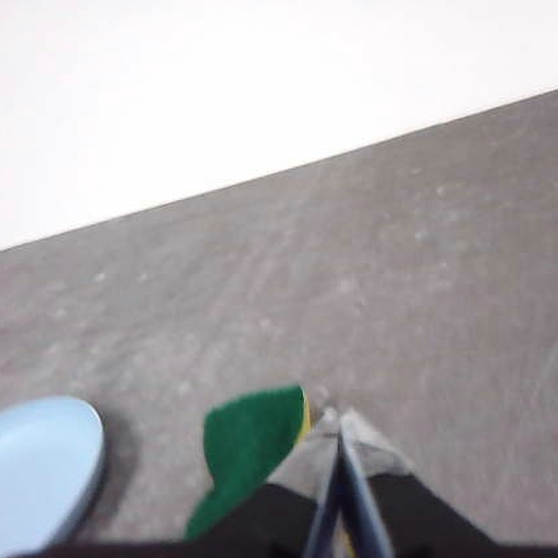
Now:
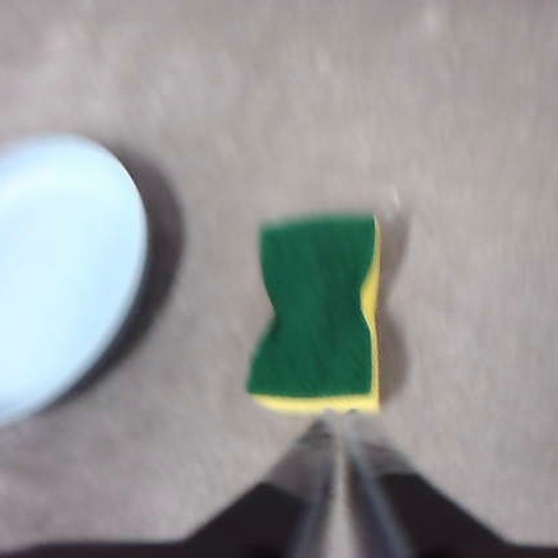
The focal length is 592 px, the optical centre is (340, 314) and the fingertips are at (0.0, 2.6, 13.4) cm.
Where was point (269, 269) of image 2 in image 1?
[210, 445]
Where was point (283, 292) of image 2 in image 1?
[223, 460]
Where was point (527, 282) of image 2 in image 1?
[438, 426]
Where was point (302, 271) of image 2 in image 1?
[239, 437]
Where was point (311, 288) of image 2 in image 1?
[247, 447]
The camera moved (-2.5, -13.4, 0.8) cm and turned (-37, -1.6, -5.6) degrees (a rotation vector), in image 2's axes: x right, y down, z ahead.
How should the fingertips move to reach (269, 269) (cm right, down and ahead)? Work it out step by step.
Match in image 1: (210, 445)
Lens distortion: small
With the camera's turn undone = (210, 445) rotated by (37, 1.6, 5.6) degrees = (225, 31)
Parallax in y = 31 − 269 = -238 px
Pixels from centre = 31 − 314 = -283 px
Depth = (focal length × move down − pixels from centre × move ahead) ÷ parallax = (592 × (-13.4) − (-283) × 0.8) ÷ (-238) = (-7932.8 − (-226.4)) ÷ (-238) = -7706.4 ÷ (-238) = 32.4 cm
Right of the camera = (x − centre x) × depth ÷ focal length = (269 − 340) × 32.4 ÷ 592 = -3.9 cm
Down from the camera = (y − centre y) × depth ÷ focal length = (269 − 314) × 32.4 ÷ 592 = -2.5 cm
From the fingertips = (right, down, depth) − fingertips = (-3.9, -2.5, 32.4) − (0.0, 2.6, 13.4) = (-3.9, -5.1, 19.0) cm
Between the fingers? no
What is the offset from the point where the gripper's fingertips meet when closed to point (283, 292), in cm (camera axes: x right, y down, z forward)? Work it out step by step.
Match in image 1: (223, 460)
Lens distortion: small
With the camera's turn undone = (223, 460) rotated by (37, 1.6, 5.6) degrees = (240, 49)
Parallax in y = 49 − 292 = -243 px
Pixels from centre = 49 − 314 = -265 px
Depth = (focal length × move down − pixels from centre × move ahead) ÷ parallax = (592 × (-13.4) − (-265) × 0.8) ÷ (-243) = (-7932.8 − (-212)) ÷ (-243) = -7720.8 ÷ (-243) = 31.8 cm
Right of the camera = (x − centre x) × depth ÷ focal length = (283 − 340) × 31.8 ÷ 592 = -3.1 cm
Down from the camera = (y − centre y) × depth ÷ focal length = (292 − 314) × 31.8 ÷ 592 = -1.2 cm
From the fingertips = (right, down, depth) − fingertips = (-3.1, -1.2, 31.8) − (0.0, 2.6, 13.4) = (-3.1, -3.8, 18.4) cm
Between the fingers? no
